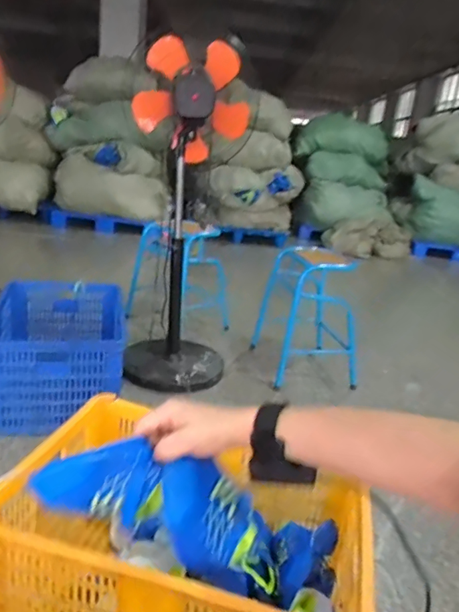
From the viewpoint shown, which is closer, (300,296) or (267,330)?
(300,296)

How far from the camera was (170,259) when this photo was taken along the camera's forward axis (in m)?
1.81

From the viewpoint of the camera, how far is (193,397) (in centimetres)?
178.0

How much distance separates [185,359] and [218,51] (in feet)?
3.92

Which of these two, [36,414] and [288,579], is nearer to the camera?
[288,579]

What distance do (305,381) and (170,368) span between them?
536 mm

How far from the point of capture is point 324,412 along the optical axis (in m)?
0.43

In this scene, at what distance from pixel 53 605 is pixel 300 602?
43.0cm

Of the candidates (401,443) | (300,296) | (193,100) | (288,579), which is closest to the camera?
(401,443)

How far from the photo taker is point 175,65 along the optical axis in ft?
5.98

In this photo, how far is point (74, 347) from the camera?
139.1 cm

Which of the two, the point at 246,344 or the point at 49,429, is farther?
the point at 246,344

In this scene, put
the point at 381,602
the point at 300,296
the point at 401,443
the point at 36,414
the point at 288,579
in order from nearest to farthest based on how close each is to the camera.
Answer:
the point at 401,443
the point at 288,579
the point at 381,602
the point at 36,414
the point at 300,296

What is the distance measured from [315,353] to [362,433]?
67.34 inches

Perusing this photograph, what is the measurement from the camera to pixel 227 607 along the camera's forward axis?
634mm

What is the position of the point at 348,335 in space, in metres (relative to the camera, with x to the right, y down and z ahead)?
(0.499, 0.124, 1.992)

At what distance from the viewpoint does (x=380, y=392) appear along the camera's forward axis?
2021 mm

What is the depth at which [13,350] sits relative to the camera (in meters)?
1.35

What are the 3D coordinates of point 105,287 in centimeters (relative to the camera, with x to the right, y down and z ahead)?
(-48.2, -7.0, 183.9)

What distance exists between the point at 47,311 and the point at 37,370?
525mm

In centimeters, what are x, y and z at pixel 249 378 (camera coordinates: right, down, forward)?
(7.9, 28.1, 184.2)

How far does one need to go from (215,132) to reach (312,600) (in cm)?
160.9

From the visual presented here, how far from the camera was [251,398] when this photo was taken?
183.4cm
